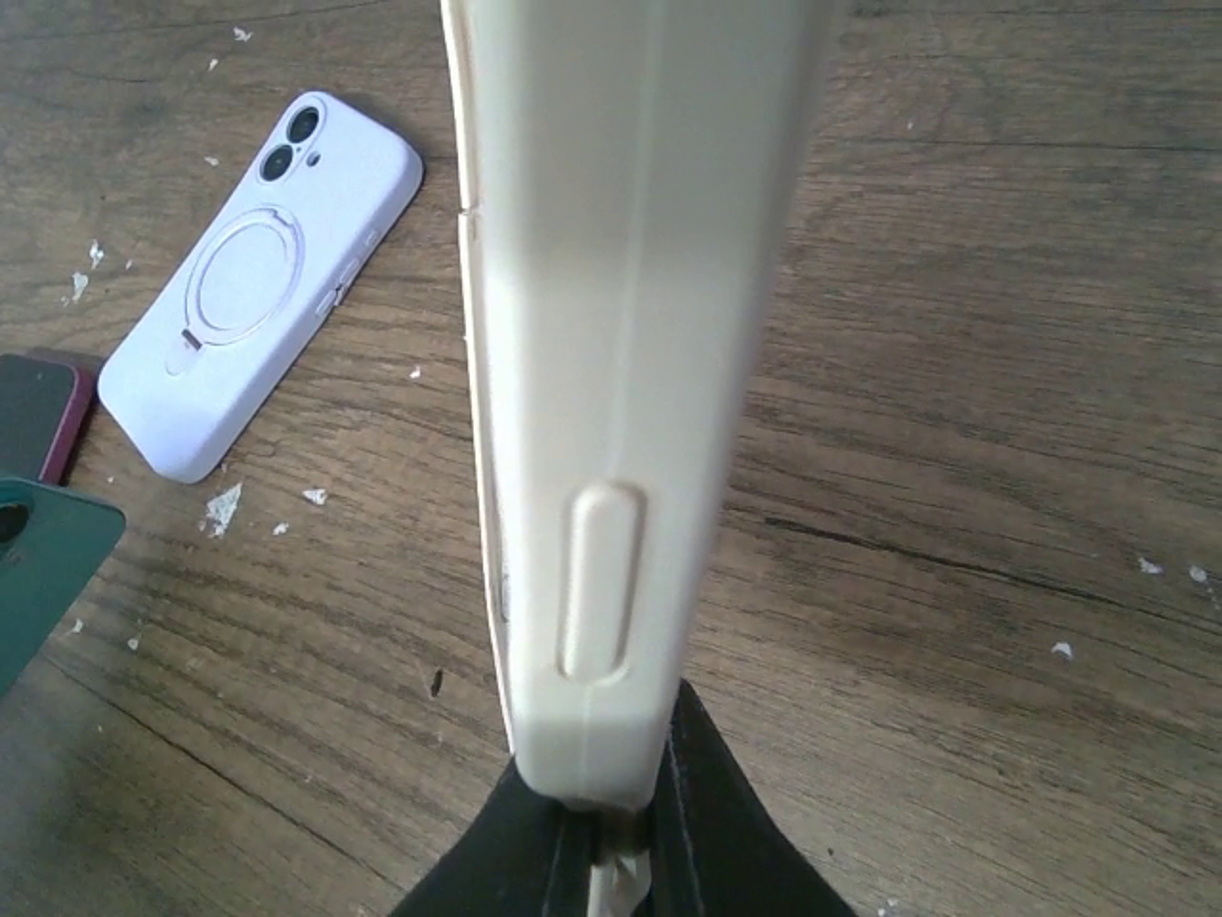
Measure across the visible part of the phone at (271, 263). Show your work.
True span ≈ 15.0 cm
Opposite edges: (139, 450), (373, 121)
Span in the image = √((373 − 139)² + (450 − 121)²) = 404 px
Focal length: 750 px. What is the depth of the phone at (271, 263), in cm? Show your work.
Distance from the camera = focal length × true span ÷ span in the image = 750 × 15.0 ÷ 404 = 27.8 cm
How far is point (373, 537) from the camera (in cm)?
23.7
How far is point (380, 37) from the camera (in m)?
0.308
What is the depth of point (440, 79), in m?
0.286
